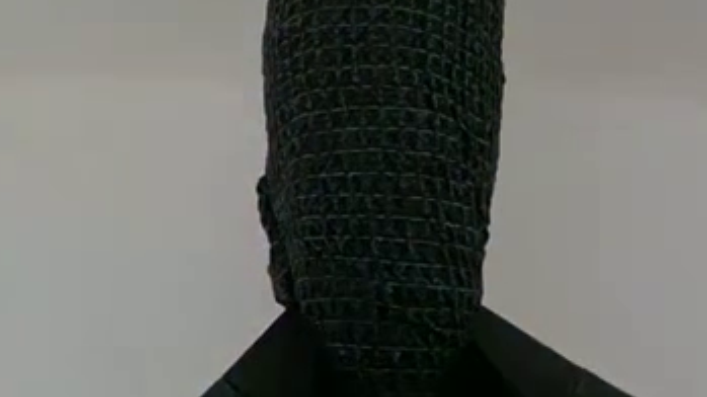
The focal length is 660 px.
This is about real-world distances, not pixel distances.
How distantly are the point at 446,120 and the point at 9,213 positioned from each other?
17.3 cm

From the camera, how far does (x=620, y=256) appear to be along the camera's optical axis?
0.684 feet

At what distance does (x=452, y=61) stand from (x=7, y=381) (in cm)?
17.8

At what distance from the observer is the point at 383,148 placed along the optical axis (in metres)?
0.089

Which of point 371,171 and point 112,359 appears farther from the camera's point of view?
point 112,359

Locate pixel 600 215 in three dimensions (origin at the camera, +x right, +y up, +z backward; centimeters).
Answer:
(7.8, -0.5, -21.2)

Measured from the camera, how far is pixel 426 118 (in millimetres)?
90

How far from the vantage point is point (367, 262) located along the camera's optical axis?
0.087 m

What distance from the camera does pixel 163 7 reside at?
0.704 feet

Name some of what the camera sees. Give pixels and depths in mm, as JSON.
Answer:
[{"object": "black block", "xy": [383, 132], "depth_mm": 89}]

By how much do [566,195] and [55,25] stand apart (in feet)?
0.582

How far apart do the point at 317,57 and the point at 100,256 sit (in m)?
0.142

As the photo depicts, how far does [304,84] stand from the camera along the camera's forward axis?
93 millimetres

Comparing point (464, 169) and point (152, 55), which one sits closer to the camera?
point (464, 169)

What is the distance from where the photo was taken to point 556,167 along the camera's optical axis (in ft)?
0.708

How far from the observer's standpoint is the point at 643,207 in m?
0.212

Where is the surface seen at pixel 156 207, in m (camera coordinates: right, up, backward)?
(-0.064, -0.003, -0.210)
